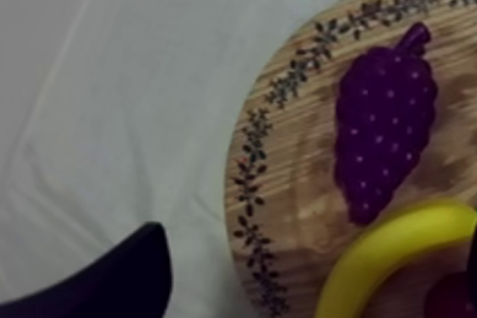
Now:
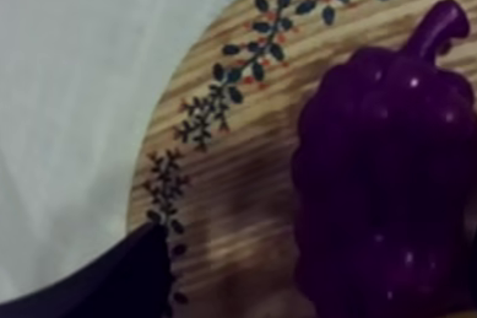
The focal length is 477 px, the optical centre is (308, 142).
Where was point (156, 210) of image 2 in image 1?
[249, 145]
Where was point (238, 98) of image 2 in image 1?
[304, 79]
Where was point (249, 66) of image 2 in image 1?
[311, 61]
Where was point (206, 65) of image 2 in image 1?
[286, 60]
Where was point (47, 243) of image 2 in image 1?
[161, 177]
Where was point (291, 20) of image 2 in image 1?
[336, 36]
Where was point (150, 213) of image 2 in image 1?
[244, 146]
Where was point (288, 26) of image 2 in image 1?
[334, 39]
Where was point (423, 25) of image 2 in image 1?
[406, 36]
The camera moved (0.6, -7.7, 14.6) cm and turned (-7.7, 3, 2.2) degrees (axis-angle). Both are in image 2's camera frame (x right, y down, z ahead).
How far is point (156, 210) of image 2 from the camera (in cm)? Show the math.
Same point in image 1: (249, 145)
Lens distortion: too large to triangulate
Depth ≈ 21.4 cm
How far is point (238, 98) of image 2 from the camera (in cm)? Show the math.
Same point in image 1: (304, 79)
Lens distortion: small
With the camera's turn undone = (304, 79) rotated by (7.7, -3, -2.2) degrees = (275, 13)
Shift in y = 13 - 98 = -85 px
Pixels from centre = 13 - 142 = -129 px
Depth = (focal length * move down - pixels from centre * move ahead) / shift = (477 * (-7.7) - (-129) * 14.6) / (-85) = (-3672.9 - (-1883.4)) / (-85) = -1789.5 / (-85) = 21.1 cm
